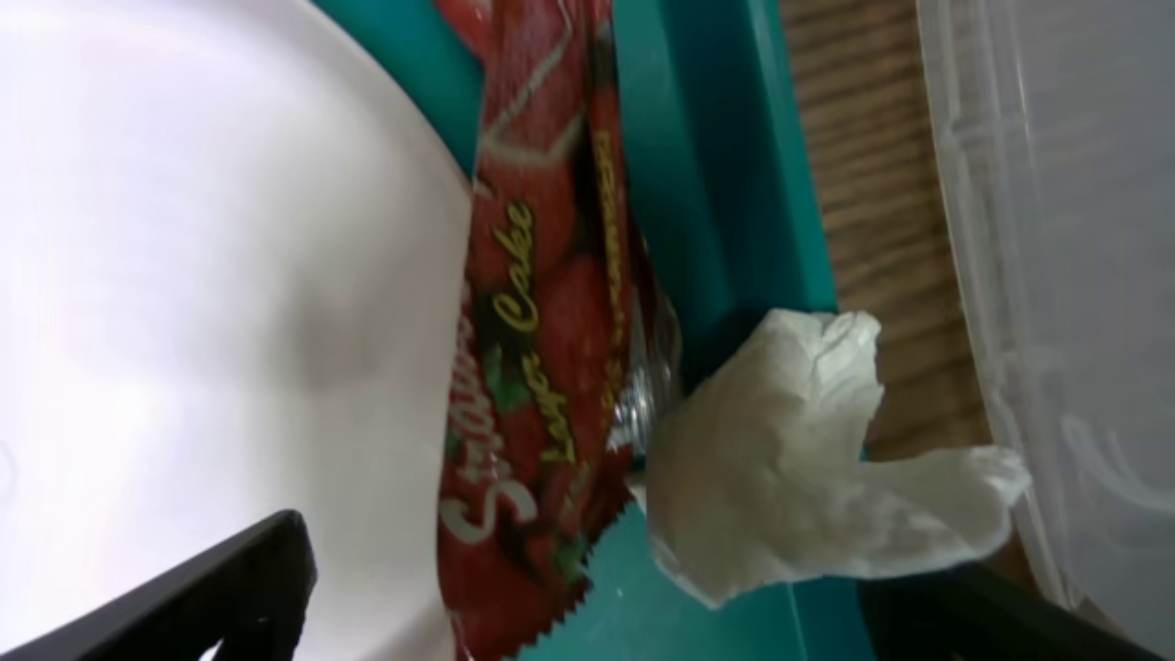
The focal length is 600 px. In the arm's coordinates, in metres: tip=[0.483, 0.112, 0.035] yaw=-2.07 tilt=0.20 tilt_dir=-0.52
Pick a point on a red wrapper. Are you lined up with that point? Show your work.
Red wrapper: at (533, 480)
Where the gripper would land: (581, 502)
Gap right in the image ≈ -0.007 m
Gap up in the image ≈ 0.015 m
Image right, in the arm's axes = (cos(yaw), sin(yaw)) = (cos(-2.07), sin(-2.07)) = (-0.479, -0.878)
Image up, in the arm's axes = (-sin(yaw), cos(yaw)) = (0.878, -0.479)
Move = gap right × image right + gap up × image up = -0.007 × (-0.479, -0.878) + 0.015 × (0.878, -0.479) = (0.017, -0.001) m
New position = tip + move = (0.483, 0.112) + (0.017, -0.001) = (0.500, 0.111) m
Distance to move = √(0.017² + (-0.001)²) = 0.017 m
Lined up (within 0.02 m)? 0.017 < 0.02, so yes
